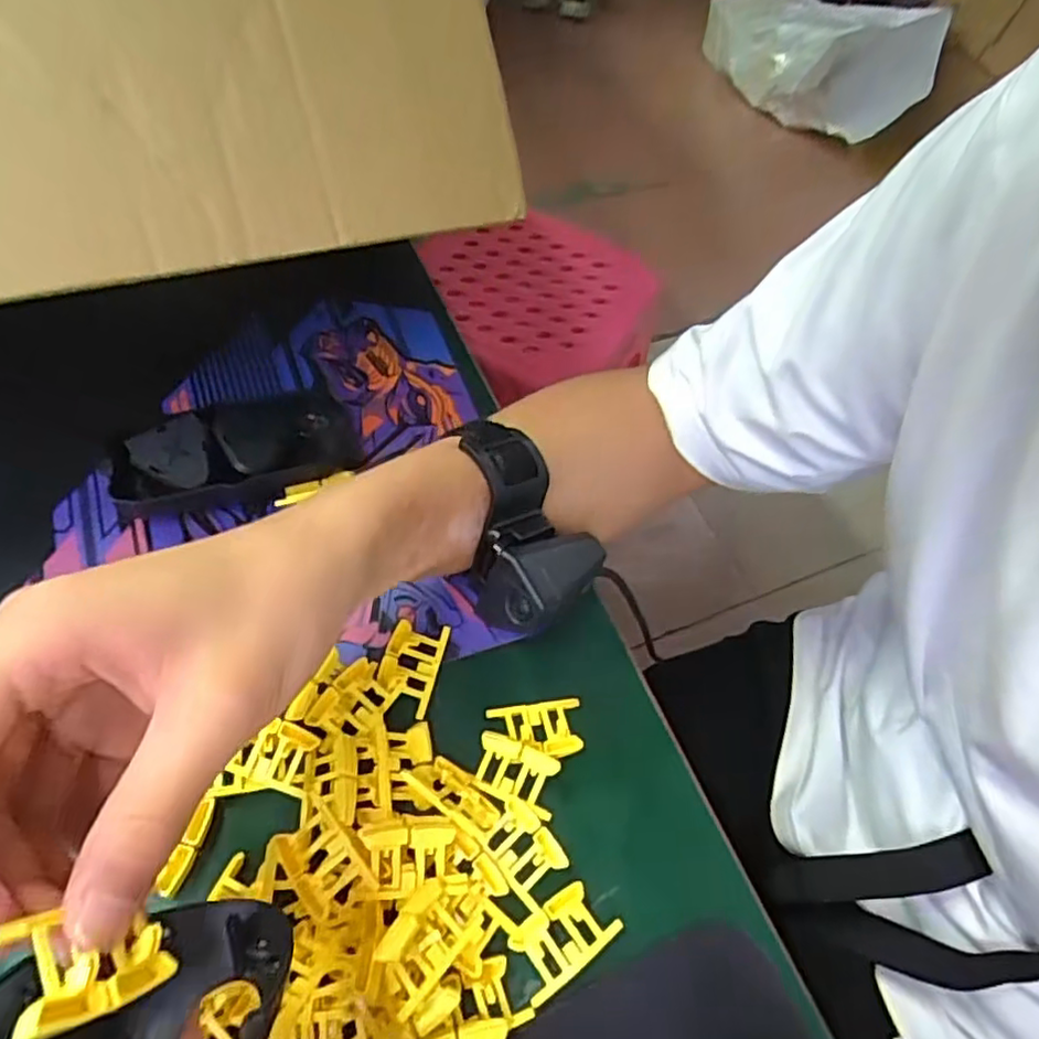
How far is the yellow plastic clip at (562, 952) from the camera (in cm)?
28.2
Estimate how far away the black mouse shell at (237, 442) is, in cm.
36.3
